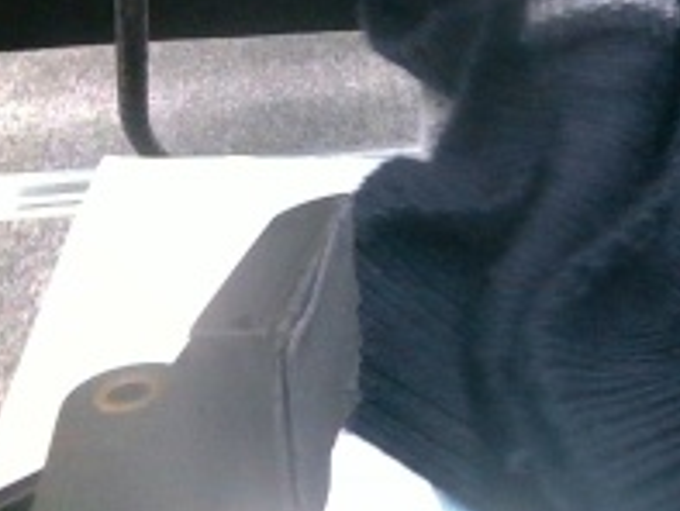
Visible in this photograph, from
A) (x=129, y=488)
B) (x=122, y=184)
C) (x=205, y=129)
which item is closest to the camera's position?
(x=129, y=488)

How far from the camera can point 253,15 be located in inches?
48.65

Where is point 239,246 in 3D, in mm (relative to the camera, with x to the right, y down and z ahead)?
(-31, -3, 254)

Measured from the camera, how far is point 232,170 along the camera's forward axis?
0.902 feet

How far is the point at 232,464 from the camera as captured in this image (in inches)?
2.98

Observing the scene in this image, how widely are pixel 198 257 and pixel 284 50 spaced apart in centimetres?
125.3

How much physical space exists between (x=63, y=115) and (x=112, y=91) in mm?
90

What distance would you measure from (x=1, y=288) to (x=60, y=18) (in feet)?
1.483

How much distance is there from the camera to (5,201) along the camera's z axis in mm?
1270

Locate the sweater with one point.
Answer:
(564,312)

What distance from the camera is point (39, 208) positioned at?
125.1 centimetres

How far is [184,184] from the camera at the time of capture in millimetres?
272

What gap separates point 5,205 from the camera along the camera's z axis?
1.263 m

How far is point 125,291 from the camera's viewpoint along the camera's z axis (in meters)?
0.246

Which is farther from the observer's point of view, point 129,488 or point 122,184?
point 122,184

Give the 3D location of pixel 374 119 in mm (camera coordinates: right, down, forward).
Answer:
(63, -234, 1288)
